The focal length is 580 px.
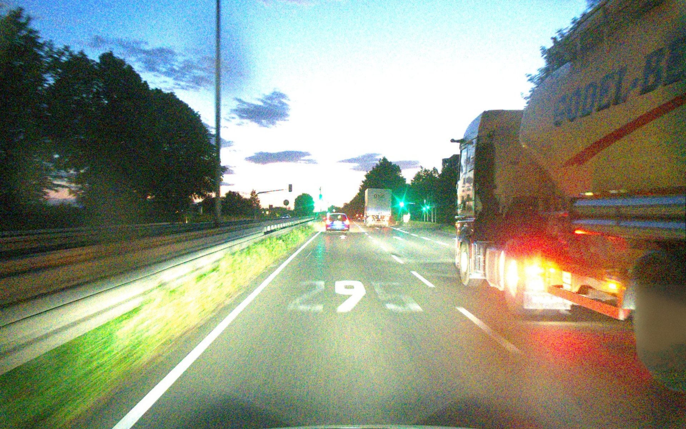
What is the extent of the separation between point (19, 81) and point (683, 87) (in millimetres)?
29452

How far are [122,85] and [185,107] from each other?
1134 centimetres

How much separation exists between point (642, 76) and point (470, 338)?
11.6 feet

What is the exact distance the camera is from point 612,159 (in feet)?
20.0

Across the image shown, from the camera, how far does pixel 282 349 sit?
21.7 feet

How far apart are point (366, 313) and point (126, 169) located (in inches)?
1530

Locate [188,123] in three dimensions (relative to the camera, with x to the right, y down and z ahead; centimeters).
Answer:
(-1653, -861, 5944)

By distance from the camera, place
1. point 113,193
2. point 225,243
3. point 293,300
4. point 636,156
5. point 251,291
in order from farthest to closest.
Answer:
1. point 113,193
2. point 225,243
3. point 251,291
4. point 293,300
5. point 636,156

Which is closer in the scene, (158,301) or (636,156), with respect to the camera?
(636,156)

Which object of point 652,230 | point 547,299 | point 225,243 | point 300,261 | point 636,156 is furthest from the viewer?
point 300,261

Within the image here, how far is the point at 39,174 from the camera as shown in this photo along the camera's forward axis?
3682cm

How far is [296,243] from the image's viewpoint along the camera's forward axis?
1028 inches

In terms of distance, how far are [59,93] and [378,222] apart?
32032 mm

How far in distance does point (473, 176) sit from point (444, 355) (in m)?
6.55

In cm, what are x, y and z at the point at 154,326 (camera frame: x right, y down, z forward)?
(-209, 119, 622)

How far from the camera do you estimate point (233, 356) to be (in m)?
6.23

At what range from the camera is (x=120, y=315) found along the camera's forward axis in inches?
239

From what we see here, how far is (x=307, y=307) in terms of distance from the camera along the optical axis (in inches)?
370

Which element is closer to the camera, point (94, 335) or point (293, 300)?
point (94, 335)

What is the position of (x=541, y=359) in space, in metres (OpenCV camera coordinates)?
(2.08, 1.53, 6.24)

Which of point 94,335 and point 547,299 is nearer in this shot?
point 94,335

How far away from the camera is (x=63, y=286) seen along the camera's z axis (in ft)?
16.2

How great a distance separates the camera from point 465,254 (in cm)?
1307
